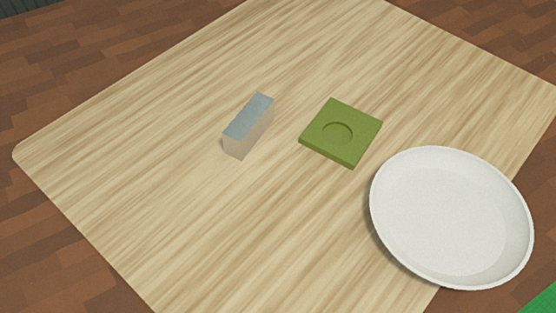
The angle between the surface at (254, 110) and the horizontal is 0°.
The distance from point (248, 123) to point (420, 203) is 186mm.
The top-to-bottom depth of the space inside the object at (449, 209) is 15mm.
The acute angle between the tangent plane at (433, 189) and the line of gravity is 90°.
